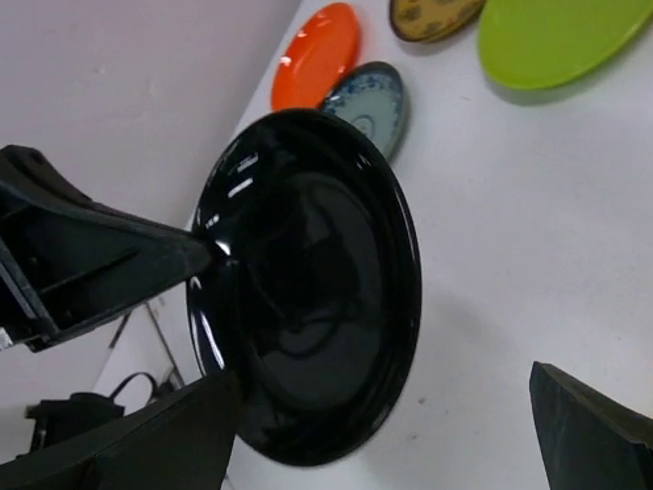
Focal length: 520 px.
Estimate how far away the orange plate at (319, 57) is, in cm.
61.6
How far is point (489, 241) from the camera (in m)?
0.38
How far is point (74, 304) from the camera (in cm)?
25.3
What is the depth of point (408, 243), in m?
0.18
